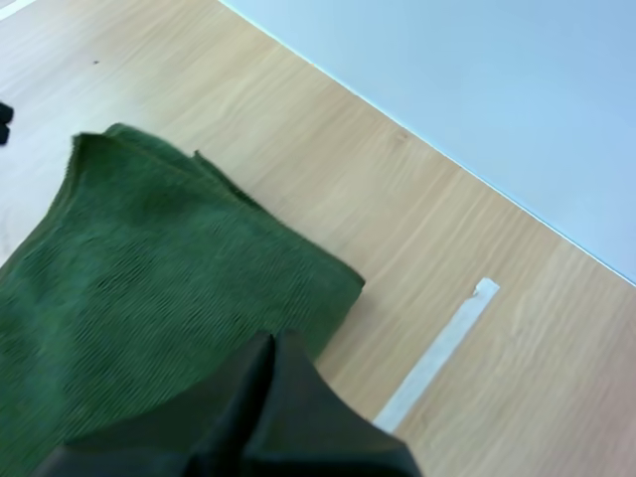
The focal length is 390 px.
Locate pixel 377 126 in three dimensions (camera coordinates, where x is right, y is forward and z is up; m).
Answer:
(0.041, 0.288, 0.086)

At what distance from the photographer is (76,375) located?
194mm

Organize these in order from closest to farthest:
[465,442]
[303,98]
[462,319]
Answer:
[465,442], [462,319], [303,98]

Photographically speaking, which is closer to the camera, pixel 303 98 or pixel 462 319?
pixel 462 319

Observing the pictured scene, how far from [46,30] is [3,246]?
197 millimetres

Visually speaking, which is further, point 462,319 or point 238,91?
point 238,91

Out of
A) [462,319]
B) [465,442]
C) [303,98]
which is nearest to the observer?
[465,442]

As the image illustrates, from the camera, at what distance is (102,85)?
302 millimetres

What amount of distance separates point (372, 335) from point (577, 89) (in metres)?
0.237

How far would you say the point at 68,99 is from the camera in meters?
0.297

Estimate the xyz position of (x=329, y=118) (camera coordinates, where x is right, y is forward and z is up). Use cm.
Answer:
(0.5, 29.1, 9.3)

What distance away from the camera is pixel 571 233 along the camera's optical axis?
25.5 cm

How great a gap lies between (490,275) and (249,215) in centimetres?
15.5

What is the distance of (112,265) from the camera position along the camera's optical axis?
21.5cm

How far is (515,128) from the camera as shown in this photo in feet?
0.924

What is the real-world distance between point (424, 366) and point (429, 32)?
24.9 cm

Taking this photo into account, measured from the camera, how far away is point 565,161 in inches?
10.75

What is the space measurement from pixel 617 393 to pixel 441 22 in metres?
0.282

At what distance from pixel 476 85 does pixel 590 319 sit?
0.180 metres

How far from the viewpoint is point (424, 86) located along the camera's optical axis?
292 mm

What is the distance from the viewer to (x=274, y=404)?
70mm

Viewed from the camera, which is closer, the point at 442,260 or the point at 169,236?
the point at 169,236

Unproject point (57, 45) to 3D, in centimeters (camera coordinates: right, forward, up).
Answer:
(-22.0, 31.7, 16.4)
